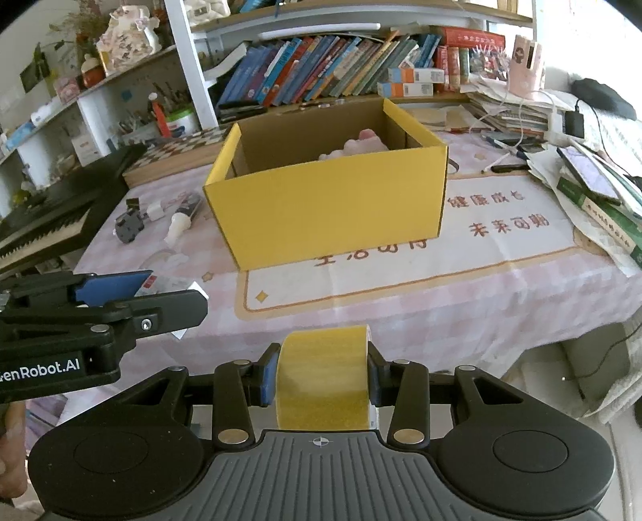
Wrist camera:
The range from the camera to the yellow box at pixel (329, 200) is 285 mm.
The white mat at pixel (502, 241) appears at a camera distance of 319 mm.
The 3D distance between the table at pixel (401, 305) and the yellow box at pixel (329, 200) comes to 123 mm.
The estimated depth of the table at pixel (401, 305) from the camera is 282 mm.
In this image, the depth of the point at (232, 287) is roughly 328 mm.
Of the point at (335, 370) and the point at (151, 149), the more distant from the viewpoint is the point at (151, 149).
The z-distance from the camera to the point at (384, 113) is 408 mm.
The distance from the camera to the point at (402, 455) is 50 mm.
